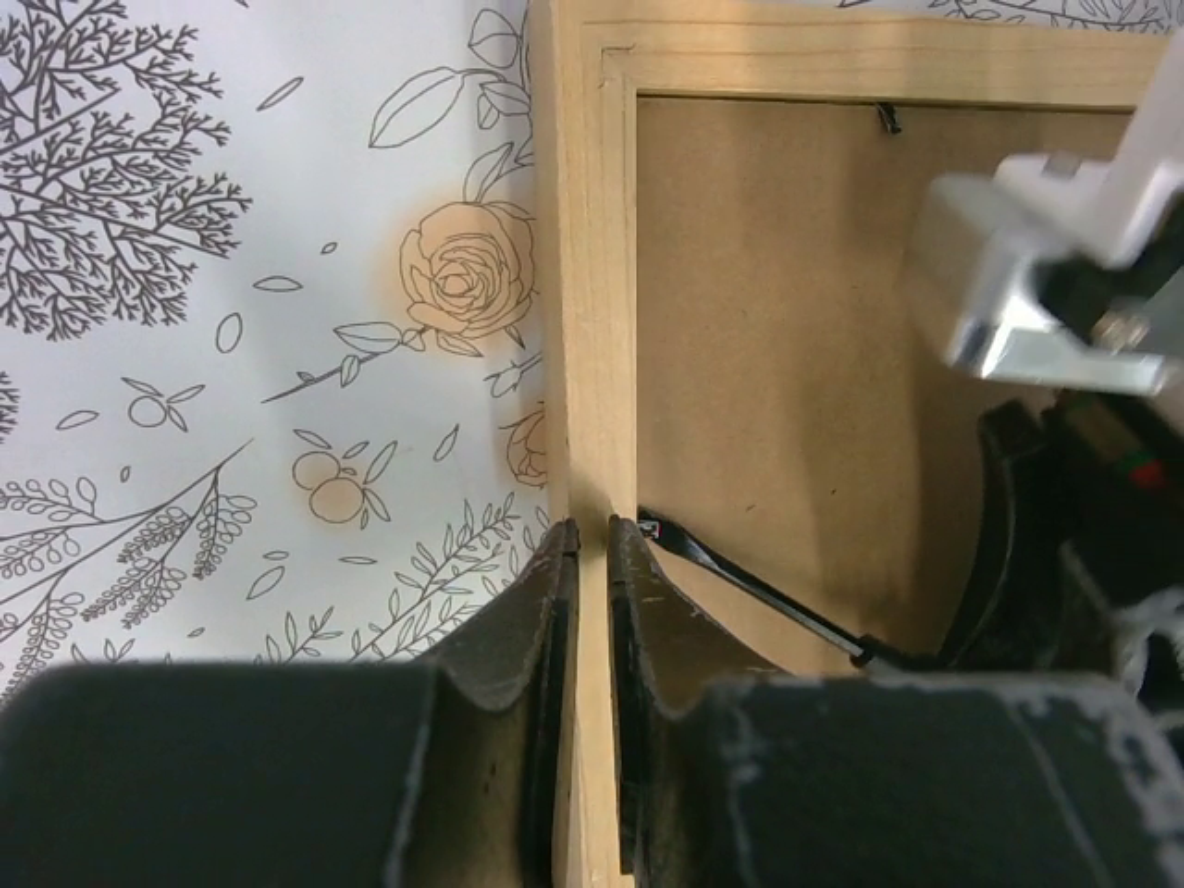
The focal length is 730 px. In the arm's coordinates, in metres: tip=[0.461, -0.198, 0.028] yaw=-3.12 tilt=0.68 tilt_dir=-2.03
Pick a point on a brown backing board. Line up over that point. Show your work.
Brown backing board: at (807, 435)
Going straight down, the gripper lands at: (569, 516)
Error right in the image ≈ 0.061 m
Error up in the image ≈ 0.014 m
Image right, in the arm's axes = (cos(yaw), sin(yaw)) = (cos(-3.12), sin(-3.12)) = (-1.000, -0.022)
Image up, in the arm's axes = (-sin(yaw), cos(yaw)) = (0.022, -1.000)
Move = error right × image right + error up × image up = 0.061 × (-1.000, -0.022) + 0.014 × (0.022, -1.000) = (-0.061, -0.015) m
Target = tip + move = (0.461, -0.198) + (-0.061, -0.015) = (0.400, -0.213) m
Length of the move = √((-0.061)² + (-0.015)²) = 0.063 m
Lined up to begin with (within 0.02 m)? 0.063 ≥ 0.02, so no
